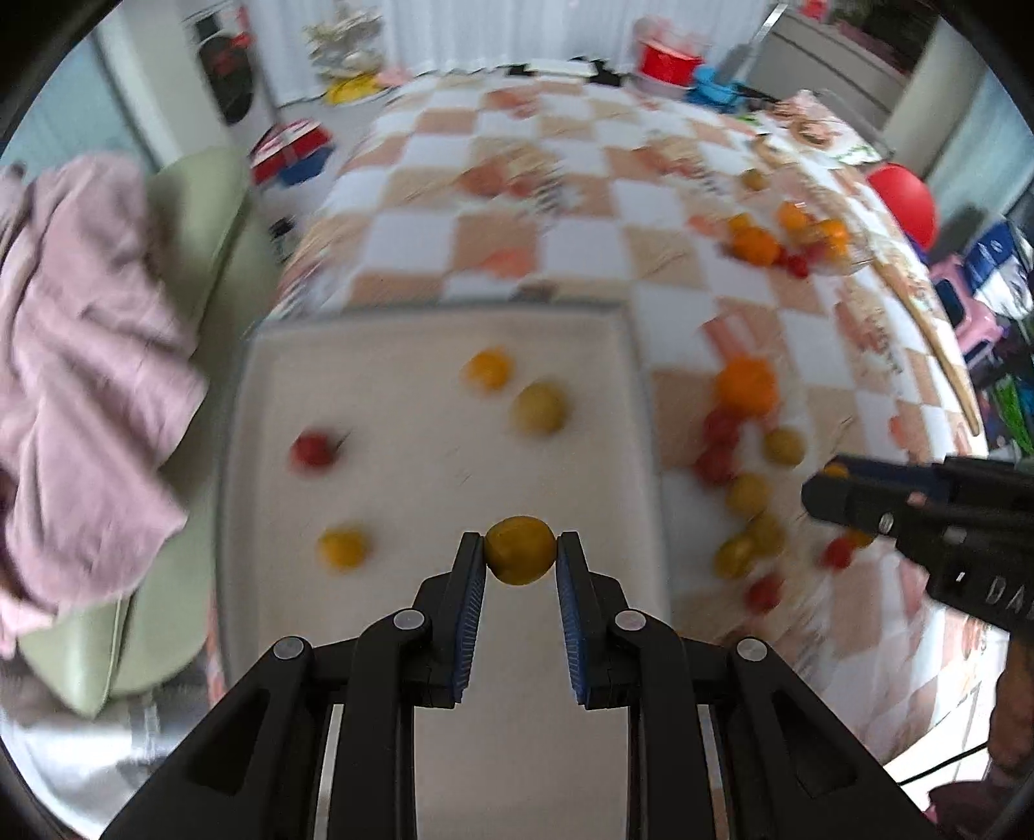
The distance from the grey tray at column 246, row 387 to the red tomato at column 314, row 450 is 0.060 m.
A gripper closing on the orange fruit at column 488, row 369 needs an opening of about 0.023 m.
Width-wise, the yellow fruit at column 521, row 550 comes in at 0.022 m.
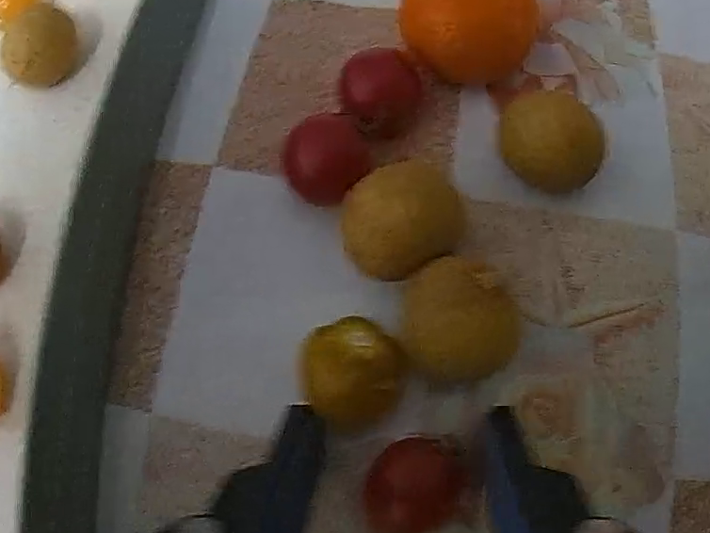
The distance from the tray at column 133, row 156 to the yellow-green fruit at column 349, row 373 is 0.077 m.
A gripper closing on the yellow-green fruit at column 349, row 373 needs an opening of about 0.023 m.
